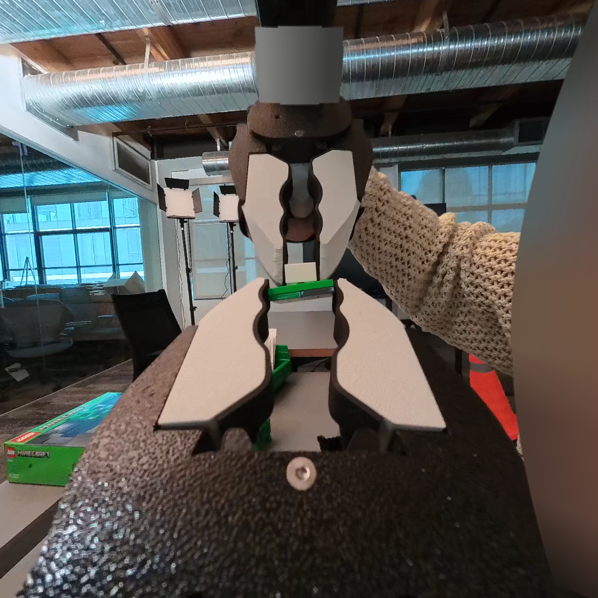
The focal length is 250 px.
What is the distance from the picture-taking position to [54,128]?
2538mm

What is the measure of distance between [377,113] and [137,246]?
428.5 cm

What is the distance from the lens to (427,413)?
65 millimetres

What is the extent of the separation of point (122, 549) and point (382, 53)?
292.3 centimetres

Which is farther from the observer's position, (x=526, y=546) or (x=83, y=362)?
(x=83, y=362)

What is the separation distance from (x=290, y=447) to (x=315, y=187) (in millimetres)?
547

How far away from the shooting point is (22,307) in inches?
108.54

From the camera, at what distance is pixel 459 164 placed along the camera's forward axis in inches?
162.06

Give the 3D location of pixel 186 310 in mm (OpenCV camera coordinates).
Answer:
(-2040, 217, 4533)

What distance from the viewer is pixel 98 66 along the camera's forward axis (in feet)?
9.131

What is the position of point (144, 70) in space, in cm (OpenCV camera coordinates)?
(-132.7, -197.2, 216.2)

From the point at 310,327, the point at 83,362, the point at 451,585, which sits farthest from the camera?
the point at 83,362

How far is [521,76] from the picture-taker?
7.247ft

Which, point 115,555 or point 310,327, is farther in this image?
point 310,327

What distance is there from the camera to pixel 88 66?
2.790 metres

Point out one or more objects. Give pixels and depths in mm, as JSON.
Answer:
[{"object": "green bin", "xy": [281, 365], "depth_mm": 826}, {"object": "bright green plate", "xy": [301, 289], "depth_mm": 121}]

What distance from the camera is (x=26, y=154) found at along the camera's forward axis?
3404 mm

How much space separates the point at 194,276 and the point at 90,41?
3.035 metres
